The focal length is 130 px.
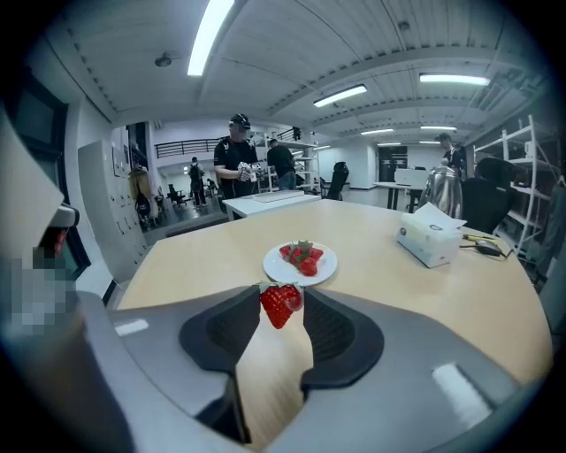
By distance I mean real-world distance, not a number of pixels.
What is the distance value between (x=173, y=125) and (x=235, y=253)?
826.0 cm

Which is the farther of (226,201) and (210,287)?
(226,201)

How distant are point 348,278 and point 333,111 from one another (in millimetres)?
4760

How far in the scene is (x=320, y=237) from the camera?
37.9 cm

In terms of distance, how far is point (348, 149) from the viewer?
187.97 inches

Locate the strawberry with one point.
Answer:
[276,310]

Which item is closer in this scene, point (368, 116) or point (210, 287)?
point (210, 287)

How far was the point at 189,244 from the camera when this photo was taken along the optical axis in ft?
1.33

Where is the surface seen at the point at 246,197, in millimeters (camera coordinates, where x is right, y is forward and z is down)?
(-384, 1324, -249)

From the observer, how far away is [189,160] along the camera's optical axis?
6.07m

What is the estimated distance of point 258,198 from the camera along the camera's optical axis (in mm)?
1035

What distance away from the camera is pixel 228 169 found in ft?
4.12

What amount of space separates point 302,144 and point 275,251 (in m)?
3.92

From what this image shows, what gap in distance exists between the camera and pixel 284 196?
100.9 centimetres

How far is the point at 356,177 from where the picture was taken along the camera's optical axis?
16.328ft

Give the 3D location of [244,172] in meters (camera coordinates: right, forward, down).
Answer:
(-0.349, 1.119, -0.444)

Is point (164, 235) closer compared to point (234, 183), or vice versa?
point (234, 183)

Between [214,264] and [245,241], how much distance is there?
126 millimetres
